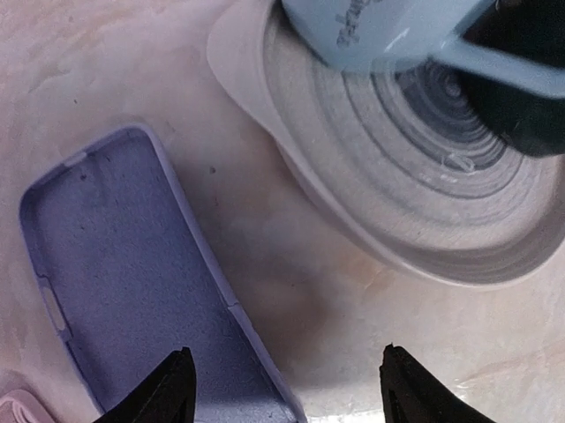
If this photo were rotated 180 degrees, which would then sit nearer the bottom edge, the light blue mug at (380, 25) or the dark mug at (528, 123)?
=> The light blue mug.
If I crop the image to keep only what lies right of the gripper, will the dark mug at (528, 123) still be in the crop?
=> Yes.
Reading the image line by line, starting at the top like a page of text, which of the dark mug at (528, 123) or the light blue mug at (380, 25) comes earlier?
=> The light blue mug.
